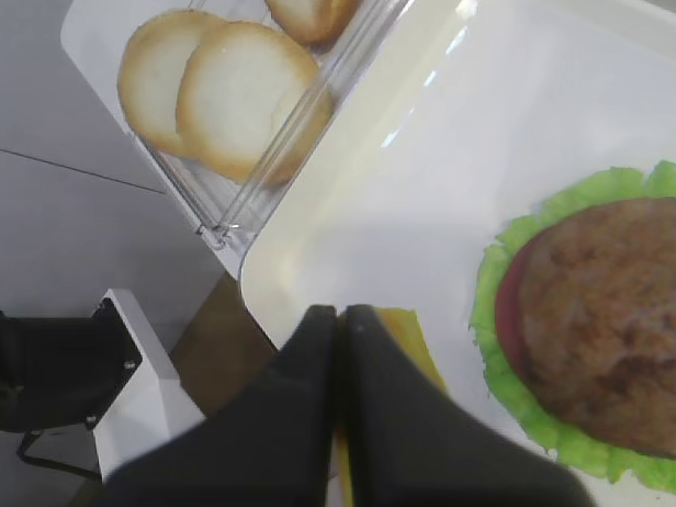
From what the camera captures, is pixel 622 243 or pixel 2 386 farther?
pixel 2 386

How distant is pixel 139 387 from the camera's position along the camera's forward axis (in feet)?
1.56

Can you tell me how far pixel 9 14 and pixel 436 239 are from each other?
872 mm

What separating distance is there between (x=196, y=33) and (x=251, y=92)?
54mm

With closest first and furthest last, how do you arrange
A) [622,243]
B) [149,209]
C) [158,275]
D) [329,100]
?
[622,243] → [329,100] → [149,209] → [158,275]

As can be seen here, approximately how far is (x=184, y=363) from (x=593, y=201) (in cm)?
159.7

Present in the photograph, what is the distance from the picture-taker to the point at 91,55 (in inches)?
20.30

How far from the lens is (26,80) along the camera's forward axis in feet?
3.01

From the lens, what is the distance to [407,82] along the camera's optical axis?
0.984 ft

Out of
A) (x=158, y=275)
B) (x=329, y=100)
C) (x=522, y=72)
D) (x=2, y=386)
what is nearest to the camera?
(x=522, y=72)

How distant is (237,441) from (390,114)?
10.40 inches

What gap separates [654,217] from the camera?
0.602ft

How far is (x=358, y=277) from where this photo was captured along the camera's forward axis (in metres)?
0.30

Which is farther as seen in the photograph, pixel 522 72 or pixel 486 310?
pixel 522 72

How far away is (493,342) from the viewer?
0.750 ft

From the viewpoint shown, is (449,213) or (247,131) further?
(247,131)

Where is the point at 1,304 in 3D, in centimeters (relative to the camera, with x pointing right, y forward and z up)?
(-73.0, 118.5, -11.0)

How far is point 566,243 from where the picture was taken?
7.78 inches

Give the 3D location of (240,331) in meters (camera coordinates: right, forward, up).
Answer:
(-0.277, 1.540, -0.223)

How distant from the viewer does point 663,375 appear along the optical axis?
17.8 centimetres

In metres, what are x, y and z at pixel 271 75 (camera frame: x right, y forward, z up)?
(-0.038, 0.306, 0.103)

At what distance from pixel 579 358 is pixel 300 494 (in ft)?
0.55

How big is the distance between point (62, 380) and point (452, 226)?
0.34 m
